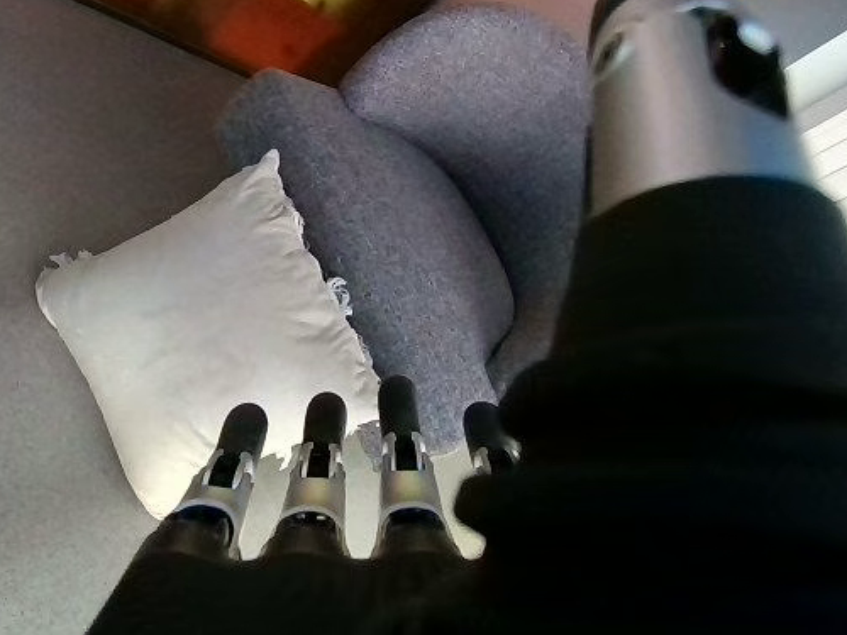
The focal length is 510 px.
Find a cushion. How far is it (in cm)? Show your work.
Pixel: (195, 332)
Edge pixels: (94, 399), (326, 283)
Size in pixels = √((326 − 94)² + (399 − 283)²) = 259 px
True size ≈ 33.0 cm
Distance = focal length × true size / size in pixels = 510 × 33.0 / 259 = 65.0 cm
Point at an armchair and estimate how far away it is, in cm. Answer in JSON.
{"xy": [417, 205], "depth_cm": 85.2}
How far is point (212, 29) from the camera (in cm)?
130.3
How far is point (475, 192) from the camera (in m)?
1.12
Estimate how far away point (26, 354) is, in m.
0.68
